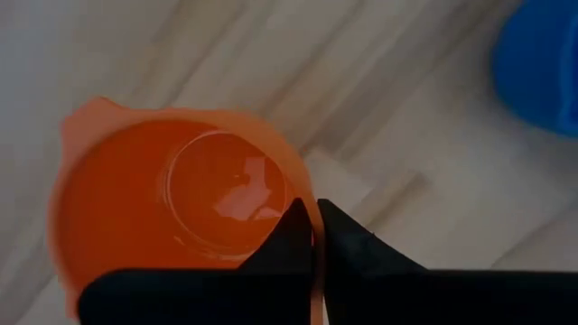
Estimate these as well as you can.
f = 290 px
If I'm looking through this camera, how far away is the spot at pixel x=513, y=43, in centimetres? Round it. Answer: 13 cm
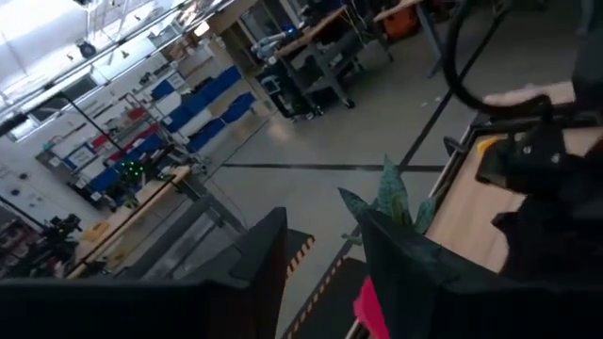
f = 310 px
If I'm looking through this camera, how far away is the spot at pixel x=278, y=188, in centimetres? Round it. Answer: 324 cm
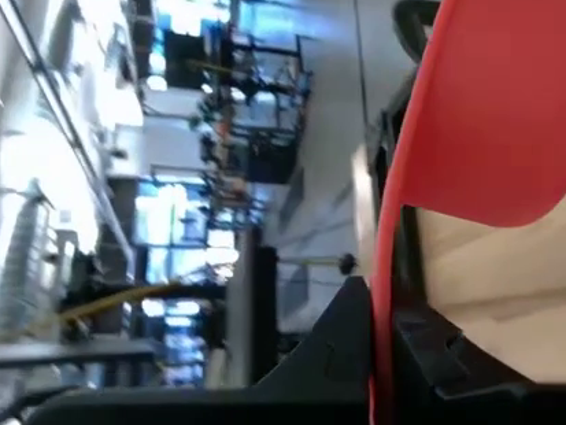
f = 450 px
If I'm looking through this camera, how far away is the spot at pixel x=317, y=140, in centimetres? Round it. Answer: 446 cm
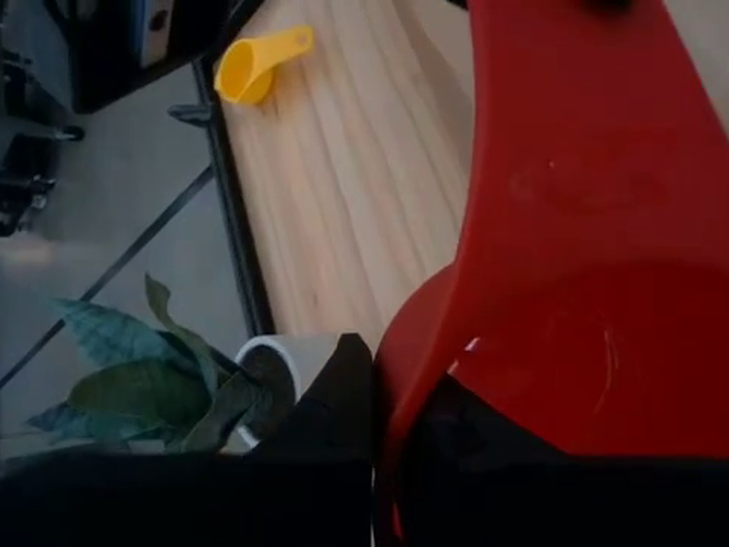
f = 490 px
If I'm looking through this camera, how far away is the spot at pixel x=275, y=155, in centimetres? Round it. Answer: 53 cm
